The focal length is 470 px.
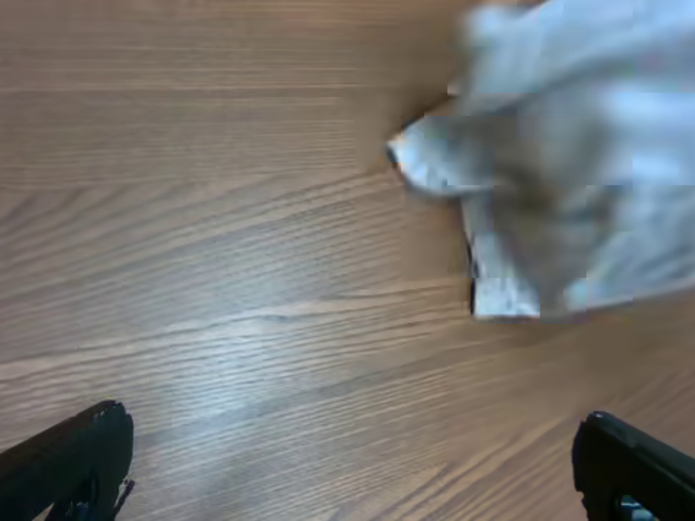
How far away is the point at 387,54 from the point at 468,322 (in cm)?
31.1

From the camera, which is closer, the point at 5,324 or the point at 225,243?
the point at 5,324

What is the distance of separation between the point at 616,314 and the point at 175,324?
467mm

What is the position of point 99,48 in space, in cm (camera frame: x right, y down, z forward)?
(-21.5, -18.4, 41.0)

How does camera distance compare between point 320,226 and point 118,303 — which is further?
point 320,226

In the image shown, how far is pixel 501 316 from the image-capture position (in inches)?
18.51

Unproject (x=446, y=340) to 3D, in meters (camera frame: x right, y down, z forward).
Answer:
(0.093, 0.075, 0.439)

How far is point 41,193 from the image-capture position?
35.7 cm

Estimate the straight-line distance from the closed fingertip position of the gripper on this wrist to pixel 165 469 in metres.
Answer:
0.288

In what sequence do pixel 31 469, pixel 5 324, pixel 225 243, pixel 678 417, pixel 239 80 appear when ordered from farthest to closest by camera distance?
pixel 678 417 > pixel 239 80 > pixel 225 243 > pixel 5 324 > pixel 31 469

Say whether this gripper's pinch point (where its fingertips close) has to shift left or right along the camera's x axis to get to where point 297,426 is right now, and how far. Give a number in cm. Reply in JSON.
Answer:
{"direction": "left", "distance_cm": 4.0}

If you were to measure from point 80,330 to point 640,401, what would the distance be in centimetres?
54.4

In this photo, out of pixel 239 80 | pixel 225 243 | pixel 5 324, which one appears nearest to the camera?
pixel 5 324

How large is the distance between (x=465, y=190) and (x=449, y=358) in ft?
0.583

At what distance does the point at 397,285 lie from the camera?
43.9 centimetres

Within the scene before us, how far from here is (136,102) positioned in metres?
0.407

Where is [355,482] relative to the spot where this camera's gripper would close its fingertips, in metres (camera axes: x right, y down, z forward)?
(0.006, 0.142, 0.275)

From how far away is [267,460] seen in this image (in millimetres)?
353

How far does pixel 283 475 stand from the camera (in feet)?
1.158

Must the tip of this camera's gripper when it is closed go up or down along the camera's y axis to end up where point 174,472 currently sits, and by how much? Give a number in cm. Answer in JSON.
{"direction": "down", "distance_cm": 11.4}

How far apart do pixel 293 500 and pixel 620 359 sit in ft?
1.255

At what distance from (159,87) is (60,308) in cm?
20.9

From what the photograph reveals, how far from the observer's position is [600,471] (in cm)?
8.5

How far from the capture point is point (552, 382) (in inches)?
18.33

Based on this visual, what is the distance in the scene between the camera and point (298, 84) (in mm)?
473

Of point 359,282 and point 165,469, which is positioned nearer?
point 165,469

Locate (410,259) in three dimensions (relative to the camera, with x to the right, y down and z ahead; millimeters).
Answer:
(61, -1, 453)
